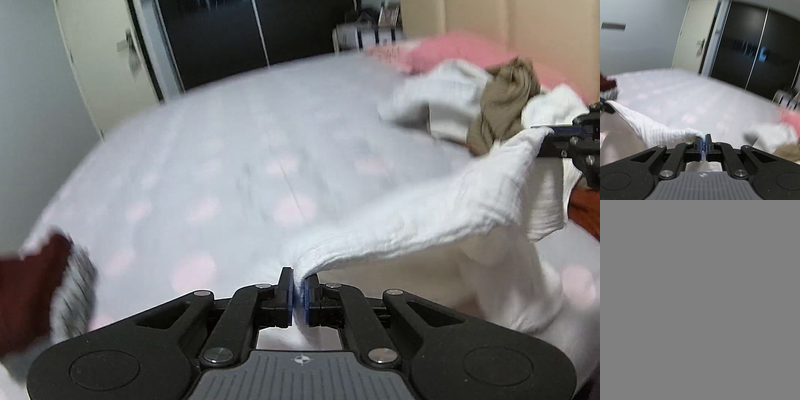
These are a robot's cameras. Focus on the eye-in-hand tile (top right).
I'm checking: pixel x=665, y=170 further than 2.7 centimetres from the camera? Yes.
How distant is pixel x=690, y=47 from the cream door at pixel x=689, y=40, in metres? 0.166 metres.
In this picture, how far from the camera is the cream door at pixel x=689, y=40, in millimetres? 2584 millimetres.
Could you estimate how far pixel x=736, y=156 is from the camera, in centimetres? 7.2 centimetres.
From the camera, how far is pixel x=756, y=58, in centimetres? 226.6 centimetres.
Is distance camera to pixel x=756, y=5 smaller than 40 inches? No.
